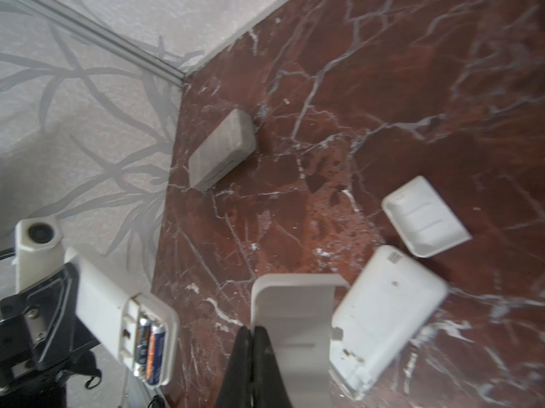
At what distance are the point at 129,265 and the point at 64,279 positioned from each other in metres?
0.528

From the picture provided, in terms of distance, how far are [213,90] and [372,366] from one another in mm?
507

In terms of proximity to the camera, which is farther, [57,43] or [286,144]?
[57,43]

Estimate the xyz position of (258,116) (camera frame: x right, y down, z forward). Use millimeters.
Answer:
(-26, -134, 375)

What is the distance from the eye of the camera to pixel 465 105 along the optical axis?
0.661 ft

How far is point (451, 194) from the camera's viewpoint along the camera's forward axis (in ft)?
0.654

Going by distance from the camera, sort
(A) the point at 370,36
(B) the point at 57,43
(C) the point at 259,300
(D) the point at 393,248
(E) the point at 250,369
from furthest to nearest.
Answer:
(B) the point at 57,43, (A) the point at 370,36, (D) the point at 393,248, (C) the point at 259,300, (E) the point at 250,369

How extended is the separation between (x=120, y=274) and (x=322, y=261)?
7.83 inches

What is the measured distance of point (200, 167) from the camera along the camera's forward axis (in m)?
0.415

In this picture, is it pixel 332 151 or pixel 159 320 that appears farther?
pixel 332 151

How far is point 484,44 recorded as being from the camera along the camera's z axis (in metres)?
0.199

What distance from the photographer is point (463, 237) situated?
0.187m

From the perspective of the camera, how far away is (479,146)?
192 mm

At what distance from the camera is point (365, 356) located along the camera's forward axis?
0.207 meters

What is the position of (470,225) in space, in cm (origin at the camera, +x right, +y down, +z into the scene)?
(14.7, 1.5, 18.9)

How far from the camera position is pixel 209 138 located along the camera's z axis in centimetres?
40.2

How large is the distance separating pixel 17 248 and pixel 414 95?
41.1 cm

